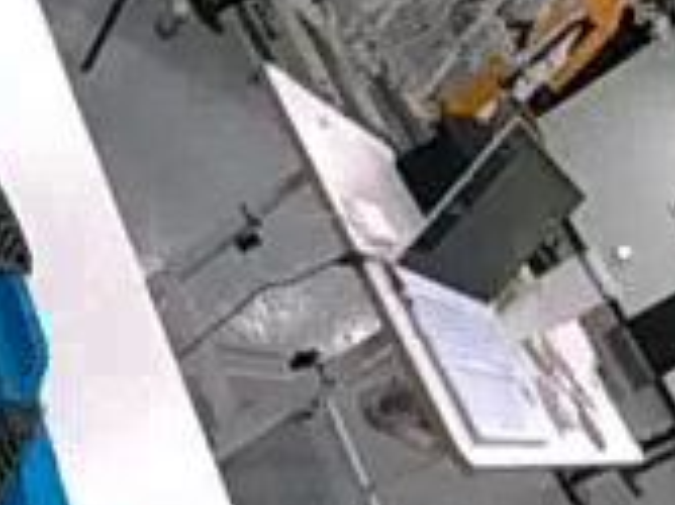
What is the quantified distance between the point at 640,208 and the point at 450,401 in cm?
778.8

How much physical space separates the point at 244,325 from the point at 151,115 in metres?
0.724

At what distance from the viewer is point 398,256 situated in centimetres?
110.6

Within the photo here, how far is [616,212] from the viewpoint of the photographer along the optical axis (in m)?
8.373

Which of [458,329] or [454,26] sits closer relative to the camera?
[458,329]

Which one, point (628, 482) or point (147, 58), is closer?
point (147, 58)

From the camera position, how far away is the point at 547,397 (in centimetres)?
144.3

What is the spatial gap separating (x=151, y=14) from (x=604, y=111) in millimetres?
6172

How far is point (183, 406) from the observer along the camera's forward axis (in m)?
0.449

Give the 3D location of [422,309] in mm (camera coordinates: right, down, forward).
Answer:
(103, 72, 1090)

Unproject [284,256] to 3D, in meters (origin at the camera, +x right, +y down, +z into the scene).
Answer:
(-0.180, 0.019, 2.945)

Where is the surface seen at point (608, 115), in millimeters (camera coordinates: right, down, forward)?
(2498, -1254, 8389)

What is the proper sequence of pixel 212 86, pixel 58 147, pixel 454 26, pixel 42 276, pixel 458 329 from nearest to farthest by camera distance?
pixel 42 276, pixel 58 147, pixel 458 329, pixel 212 86, pixel 454 26

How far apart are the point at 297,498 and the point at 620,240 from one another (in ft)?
22.703

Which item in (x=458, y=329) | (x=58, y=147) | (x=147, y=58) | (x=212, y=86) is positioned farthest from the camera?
(x=212, y=86)

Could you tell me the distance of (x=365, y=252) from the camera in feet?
3.425

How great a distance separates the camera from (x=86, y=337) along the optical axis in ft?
1.349

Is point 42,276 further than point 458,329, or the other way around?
point 458,329

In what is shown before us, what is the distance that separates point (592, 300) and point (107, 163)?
1.342 m

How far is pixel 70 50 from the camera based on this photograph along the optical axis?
2.438 meters

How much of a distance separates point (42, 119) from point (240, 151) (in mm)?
2630

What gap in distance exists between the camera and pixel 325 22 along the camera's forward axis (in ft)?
16.109

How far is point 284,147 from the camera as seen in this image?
3.503m
